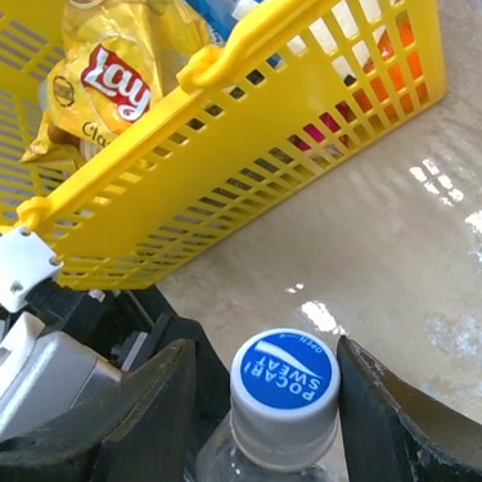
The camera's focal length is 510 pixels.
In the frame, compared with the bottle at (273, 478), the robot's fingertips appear higher.
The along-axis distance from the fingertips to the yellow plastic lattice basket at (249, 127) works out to 23.0 cm.
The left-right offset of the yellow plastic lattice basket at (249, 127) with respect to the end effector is 1.1 cm to the left.
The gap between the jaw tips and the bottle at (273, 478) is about 4.2 cm.
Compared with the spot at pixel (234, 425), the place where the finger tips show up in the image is higher.
